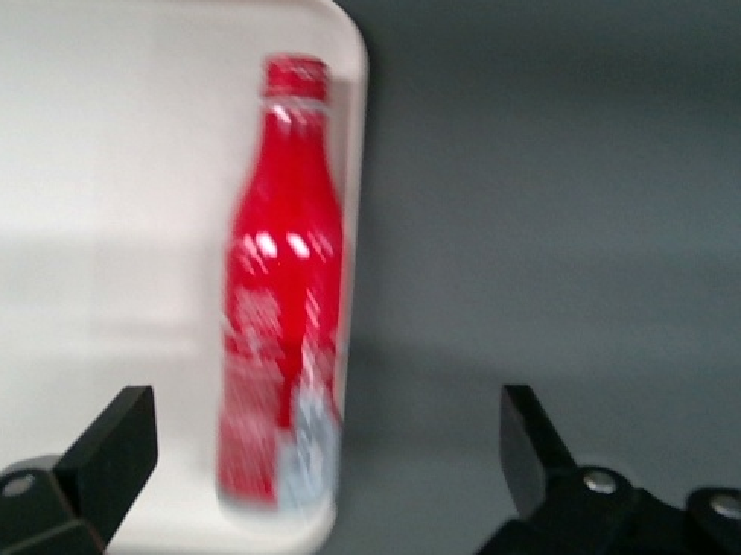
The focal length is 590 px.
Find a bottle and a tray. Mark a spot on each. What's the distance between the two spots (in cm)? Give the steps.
Bottle: pixel (279, 429), depth: about 23.2 cm
Tray: pixel (63, 117), depth: about 27.4 cm
Difference across the image: about 16.8 cm
Depth difference = 27.4 - 23.2 = 4.2 cm
Straight-line distance = sqrt(difference across the image^2 + depth difference^2) = sqrt(16.8^2 + 4.2^2) = 17.3 cm
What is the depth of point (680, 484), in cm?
27.9
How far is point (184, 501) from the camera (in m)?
0.279
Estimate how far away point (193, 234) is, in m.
0.276
